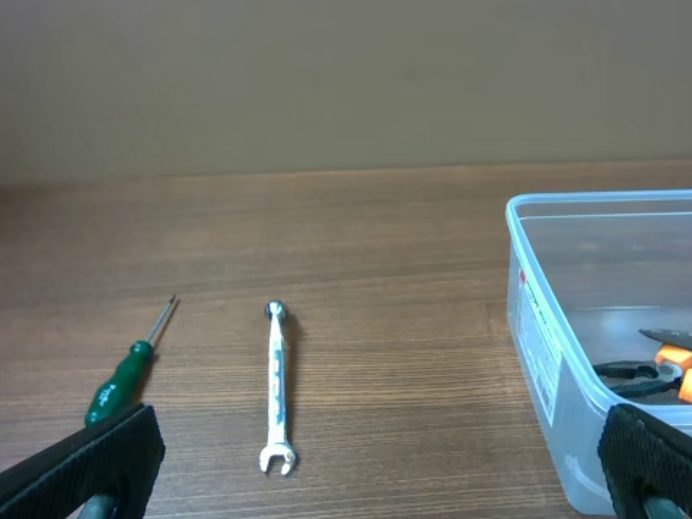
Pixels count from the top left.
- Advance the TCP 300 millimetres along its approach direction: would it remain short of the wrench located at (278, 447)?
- No.
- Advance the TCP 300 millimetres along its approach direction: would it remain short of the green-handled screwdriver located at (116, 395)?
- No.
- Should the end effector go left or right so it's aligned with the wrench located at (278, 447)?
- Left.
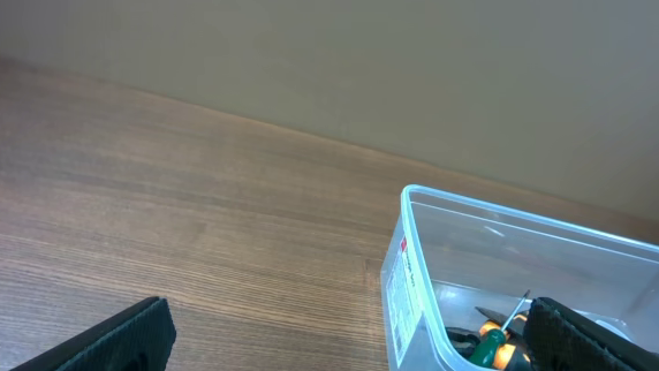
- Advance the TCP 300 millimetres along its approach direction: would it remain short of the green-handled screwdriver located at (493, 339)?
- No.
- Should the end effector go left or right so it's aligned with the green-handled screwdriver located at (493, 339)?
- Right.
